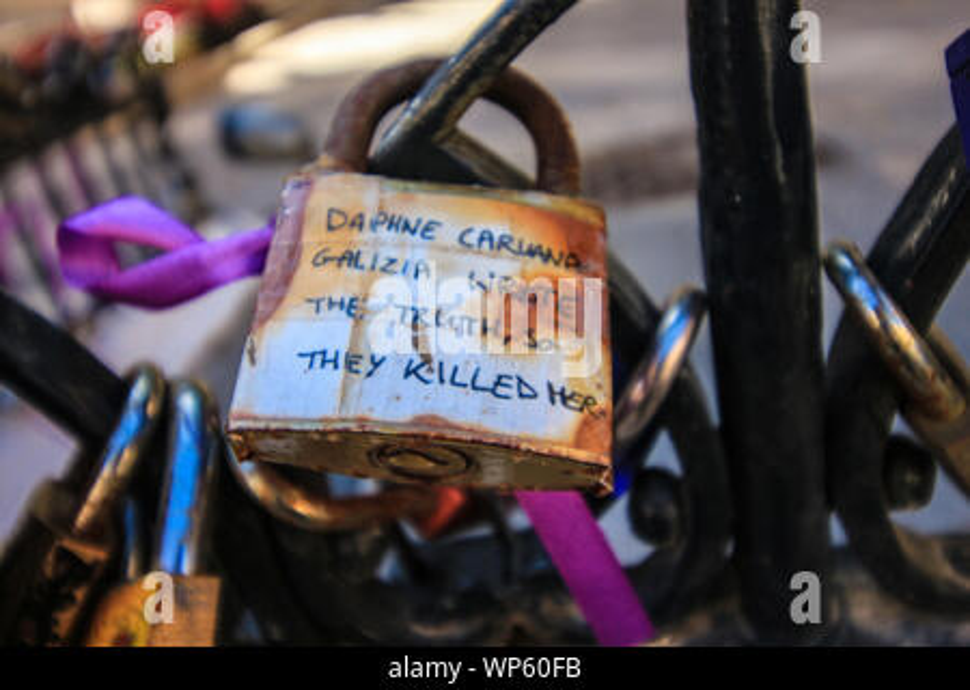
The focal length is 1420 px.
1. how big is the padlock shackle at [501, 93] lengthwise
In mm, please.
34 mm
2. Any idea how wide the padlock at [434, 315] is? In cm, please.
4.6 cm
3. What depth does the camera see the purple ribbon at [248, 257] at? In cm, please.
20.6 cm
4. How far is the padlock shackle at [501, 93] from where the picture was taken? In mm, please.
207 mm
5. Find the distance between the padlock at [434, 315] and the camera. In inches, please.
7.3 in
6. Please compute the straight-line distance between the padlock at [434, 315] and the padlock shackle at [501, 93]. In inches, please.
1.6 in
